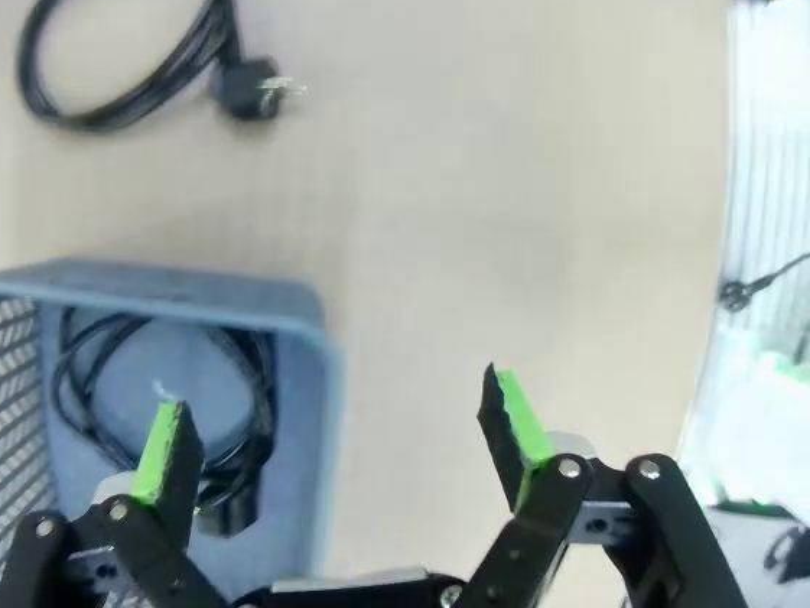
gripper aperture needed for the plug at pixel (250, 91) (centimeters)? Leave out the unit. 3.9
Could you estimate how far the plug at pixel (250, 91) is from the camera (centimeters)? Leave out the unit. 28.2
